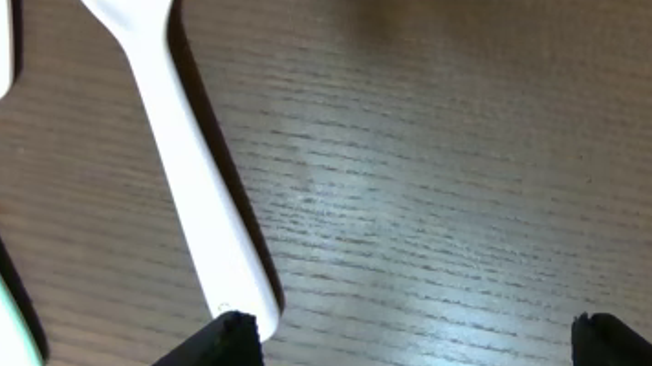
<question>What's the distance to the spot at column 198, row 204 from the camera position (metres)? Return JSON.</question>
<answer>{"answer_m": 0.195}</answer>
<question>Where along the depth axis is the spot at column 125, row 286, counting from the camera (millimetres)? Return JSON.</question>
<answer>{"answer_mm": 216}</answer>
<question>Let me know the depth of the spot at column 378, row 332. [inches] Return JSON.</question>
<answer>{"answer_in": 8.2}</answer>
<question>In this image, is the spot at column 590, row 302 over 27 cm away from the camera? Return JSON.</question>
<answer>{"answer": false}</answer>
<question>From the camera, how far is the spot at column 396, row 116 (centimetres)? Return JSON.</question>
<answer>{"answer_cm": 18.2}</answer>
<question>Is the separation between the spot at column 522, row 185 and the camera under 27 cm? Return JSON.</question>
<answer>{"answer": true}</answer>
